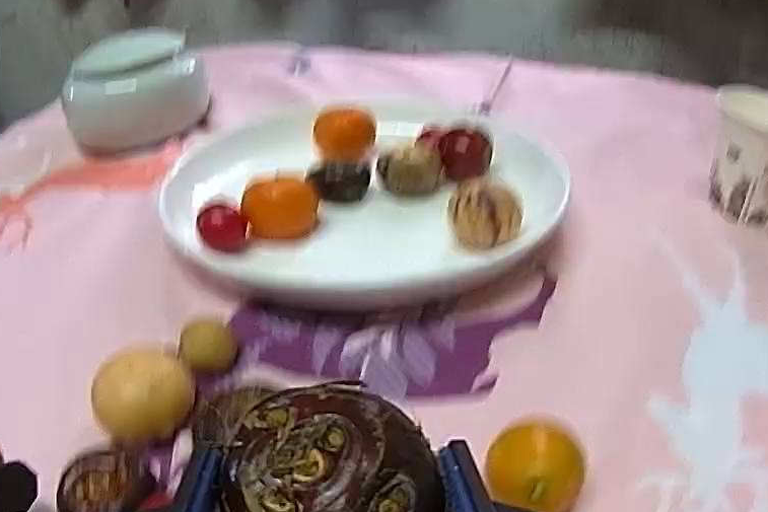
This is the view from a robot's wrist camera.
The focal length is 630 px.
Q1. Is the left half of the image free of the tan round fruit at pixel (142, 391)?
1: no
2: yes
A1. 1

Q2. If the image were rotated by four quarter turns, would the paper cup at pixel (762, 140) sit on the left or right?
1: left
2: right
A2. 2

Q3. Keeping the tan round fruit at pixel (142, 391) visible while masking the orange tomato at pixel (283, 208), from which side of the image should a card slide in: right or left?
1: right
2: left
A3. 1

Q4. Listing them left to right as the camera sees them, which should I name first, the paper cup at pixel (762, 140) or the orange tomato at pixel (283, 208)?
1: the orange tomato
2: the paper cup
A4. 1

